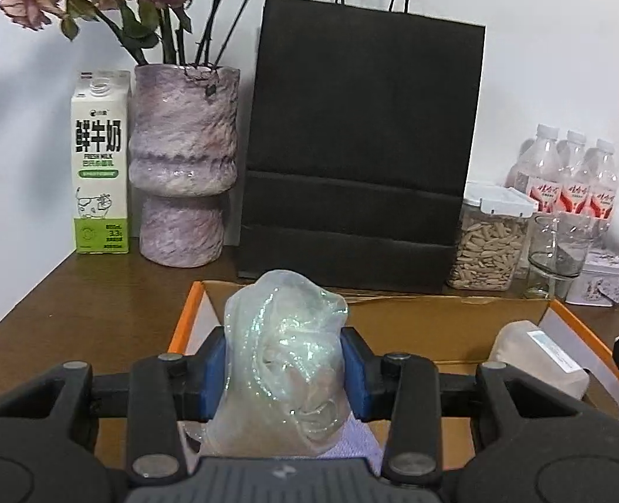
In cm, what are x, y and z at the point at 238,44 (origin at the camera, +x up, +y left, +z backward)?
(27.2, 9.2, -52.7)

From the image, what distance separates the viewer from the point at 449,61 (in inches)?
17.25

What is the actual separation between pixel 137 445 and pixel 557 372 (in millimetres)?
312

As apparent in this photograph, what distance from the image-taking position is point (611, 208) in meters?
0.575

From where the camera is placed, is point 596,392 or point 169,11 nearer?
point 596,392

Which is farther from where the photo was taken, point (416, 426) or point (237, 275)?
point (237, 275)

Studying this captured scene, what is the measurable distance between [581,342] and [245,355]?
329 millimetres

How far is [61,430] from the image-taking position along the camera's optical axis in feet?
0.217

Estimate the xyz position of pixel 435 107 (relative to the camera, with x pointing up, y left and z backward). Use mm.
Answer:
(159, -142, -458)

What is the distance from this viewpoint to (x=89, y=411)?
0.086m

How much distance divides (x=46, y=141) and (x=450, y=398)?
26.35 inches

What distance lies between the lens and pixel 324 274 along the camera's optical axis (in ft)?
1.718

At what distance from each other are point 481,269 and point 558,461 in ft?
1.699

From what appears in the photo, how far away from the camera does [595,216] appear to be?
577 millimetres

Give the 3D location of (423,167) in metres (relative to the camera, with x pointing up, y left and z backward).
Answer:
(0.095, -0.131, -0.483)

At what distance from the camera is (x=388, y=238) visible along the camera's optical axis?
51.3cm

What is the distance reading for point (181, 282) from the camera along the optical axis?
1.615 ft

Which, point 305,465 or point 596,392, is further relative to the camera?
point 596,392

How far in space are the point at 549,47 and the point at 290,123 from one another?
420mm

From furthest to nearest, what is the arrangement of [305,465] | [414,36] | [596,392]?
[414,36] → [596,392] → [305,465]

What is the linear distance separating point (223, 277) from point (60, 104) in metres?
0.366

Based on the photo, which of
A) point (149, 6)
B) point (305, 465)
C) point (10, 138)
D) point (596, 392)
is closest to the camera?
point (305, 465)

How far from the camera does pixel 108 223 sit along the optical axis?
51.8 cm
